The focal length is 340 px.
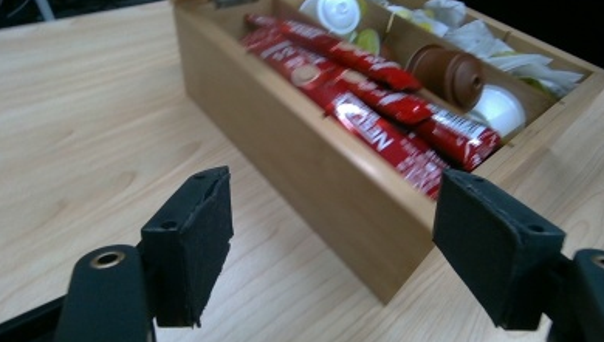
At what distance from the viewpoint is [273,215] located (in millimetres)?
217

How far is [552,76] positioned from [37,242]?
34.5cm

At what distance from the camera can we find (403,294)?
0.19 meters

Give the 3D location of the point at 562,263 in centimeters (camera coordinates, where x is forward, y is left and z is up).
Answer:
(6.5, -5.0, -1.8)

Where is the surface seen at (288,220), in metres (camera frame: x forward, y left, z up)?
(0.216, 0.008, -0.032)

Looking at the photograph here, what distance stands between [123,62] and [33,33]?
0.10 m

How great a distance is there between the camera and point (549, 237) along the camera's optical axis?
0.207ft

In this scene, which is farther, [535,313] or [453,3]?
[453,3]

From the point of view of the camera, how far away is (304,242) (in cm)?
20.8

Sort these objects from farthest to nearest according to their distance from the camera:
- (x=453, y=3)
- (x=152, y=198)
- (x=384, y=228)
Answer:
(x=453, y=3) → (x=152, y=198) → (x=384, y=228)

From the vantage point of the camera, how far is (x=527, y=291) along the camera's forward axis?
6.7 centimetres

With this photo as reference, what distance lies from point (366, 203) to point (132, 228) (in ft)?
0.46

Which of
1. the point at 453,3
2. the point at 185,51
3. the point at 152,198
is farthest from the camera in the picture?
the point at 453,3

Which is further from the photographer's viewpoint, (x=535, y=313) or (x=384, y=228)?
(x=384, y=228)

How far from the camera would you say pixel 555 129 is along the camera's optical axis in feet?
0.63

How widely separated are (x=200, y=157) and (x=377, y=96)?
0.435 feet

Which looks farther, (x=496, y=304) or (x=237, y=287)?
(x=237, y=287)

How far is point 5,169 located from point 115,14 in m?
0.23

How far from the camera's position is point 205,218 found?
0.08 meters

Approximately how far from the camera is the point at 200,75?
0.25 metres

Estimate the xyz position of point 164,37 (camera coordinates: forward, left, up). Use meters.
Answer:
(0.345, 0.141, 0.137)

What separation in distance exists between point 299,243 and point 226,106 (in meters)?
0.11

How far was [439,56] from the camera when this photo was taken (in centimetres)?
21.1
